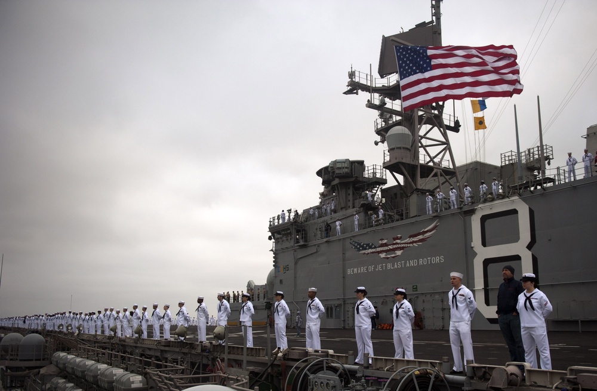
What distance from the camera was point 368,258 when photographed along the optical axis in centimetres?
2762

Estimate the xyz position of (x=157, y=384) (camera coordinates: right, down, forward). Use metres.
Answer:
(-2.75, 3.70, 9.61)

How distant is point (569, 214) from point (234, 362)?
1337 centimetres

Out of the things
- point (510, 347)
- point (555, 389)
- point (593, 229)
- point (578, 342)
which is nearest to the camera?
point (555, 389)

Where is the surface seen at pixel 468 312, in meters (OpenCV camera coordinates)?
(2.96, 2.04, 8.57)

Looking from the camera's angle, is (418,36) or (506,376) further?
(418,36)

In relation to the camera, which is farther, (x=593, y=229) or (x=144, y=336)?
(x=144, y=336)

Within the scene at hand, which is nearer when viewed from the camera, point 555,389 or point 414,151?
point 555,389

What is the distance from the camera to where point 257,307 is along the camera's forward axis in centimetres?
3866

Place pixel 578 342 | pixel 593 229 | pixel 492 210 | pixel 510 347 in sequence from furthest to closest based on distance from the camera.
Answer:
1. pixel 492 210
2. pixel 593 229
3. pixel 578 342
4. pixel 510 347

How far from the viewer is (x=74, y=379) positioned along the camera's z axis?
1772 centimetres

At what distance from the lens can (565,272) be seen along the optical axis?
18.2 metres

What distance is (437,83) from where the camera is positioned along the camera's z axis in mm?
20453

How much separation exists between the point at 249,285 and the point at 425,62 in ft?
96.5

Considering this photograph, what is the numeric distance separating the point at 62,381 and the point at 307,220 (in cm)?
2044

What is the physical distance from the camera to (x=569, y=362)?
957 centimetres

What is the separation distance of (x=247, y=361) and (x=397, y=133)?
62.9ft

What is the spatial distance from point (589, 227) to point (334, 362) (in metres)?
13.1

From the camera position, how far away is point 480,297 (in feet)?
68.8

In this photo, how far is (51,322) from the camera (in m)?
42.1

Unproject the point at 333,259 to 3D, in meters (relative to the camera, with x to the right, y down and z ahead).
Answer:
(2.17, 3.97, 30.52)

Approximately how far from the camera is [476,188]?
92.0 feet

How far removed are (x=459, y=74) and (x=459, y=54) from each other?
0.82m
